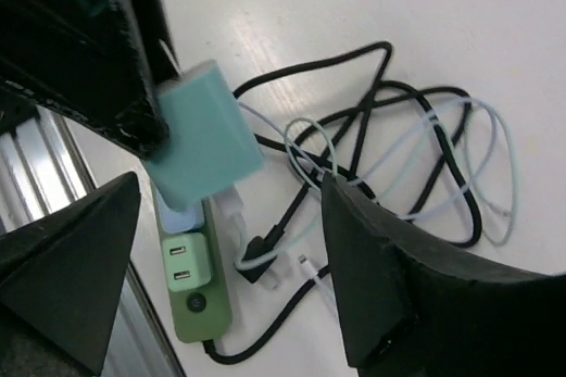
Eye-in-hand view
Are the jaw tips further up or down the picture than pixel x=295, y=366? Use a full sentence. In the picture, the jaw tips appear further up.
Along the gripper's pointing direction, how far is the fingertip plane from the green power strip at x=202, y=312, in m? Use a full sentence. Counting only the direction the gripper points, the green power strip at x=202, y=312 is ahead of the jaw tips by 0.032 metres.
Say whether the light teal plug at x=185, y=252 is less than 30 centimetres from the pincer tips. yes
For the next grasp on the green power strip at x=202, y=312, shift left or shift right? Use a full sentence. From the hand's current position, the green power strip at x=202, y=312 is to the left.
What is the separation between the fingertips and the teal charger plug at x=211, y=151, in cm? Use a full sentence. The teal charger plug at x=211, y=151 lies roughly 1.3 centimetres from the fingertips.
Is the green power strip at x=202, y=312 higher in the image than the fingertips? No.
